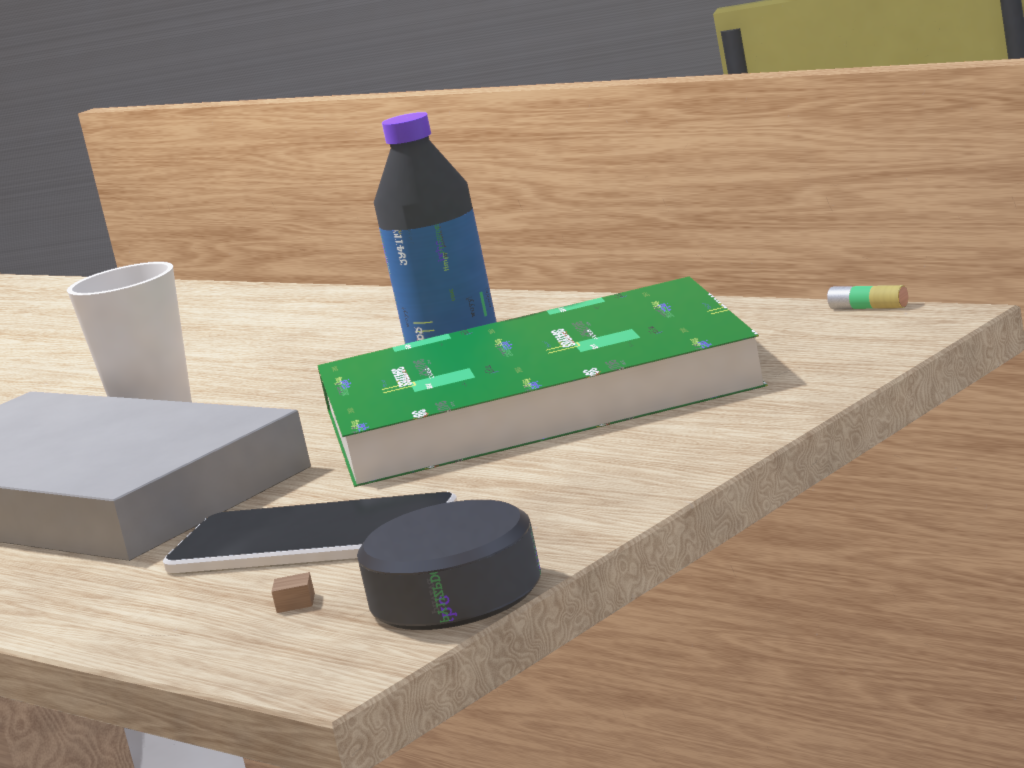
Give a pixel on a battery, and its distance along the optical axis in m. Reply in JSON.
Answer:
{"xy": [867, 297], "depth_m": 1.435}

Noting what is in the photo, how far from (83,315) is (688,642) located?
0.723m

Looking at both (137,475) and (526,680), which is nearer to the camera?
(137,475)

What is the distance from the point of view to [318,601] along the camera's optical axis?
1.143 metres

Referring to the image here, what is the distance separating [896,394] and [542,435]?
0.202m

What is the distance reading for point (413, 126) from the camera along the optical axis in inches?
57.89

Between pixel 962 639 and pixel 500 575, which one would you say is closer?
pixel 500 575

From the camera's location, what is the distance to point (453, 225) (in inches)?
58.14

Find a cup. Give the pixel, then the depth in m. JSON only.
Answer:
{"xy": [134, 331], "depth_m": 1.464}

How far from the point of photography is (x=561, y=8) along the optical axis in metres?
3.635

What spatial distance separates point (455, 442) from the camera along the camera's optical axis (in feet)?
4.302

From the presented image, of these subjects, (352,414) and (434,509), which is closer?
(434,509)

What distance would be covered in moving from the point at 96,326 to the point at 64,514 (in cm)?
21.2

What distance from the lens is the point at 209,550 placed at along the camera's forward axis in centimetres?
122.6

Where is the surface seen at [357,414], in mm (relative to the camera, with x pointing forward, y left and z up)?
(1333, 90, -18)

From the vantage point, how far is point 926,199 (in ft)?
5.462

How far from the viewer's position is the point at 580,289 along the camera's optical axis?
75.99 inches

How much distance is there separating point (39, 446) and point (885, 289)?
528 millimetres

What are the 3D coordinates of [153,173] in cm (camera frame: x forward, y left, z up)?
(227.0, 35.5, 20.8)
